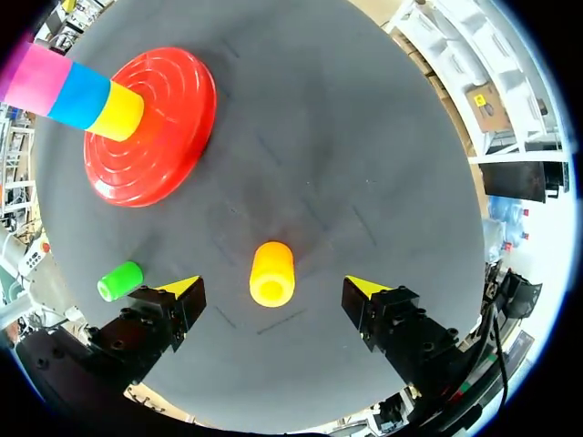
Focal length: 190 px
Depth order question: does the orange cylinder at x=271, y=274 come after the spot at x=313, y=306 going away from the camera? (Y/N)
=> N.
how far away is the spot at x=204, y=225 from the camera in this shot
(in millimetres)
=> About 157 millimetres.
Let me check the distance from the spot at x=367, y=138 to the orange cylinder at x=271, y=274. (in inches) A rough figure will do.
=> About 5 inches.
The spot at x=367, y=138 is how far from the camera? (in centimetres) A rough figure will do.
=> About 15 centimetres.
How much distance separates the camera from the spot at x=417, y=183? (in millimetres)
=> About 151 millimetres.
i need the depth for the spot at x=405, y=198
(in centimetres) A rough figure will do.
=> About 15 centimetres.
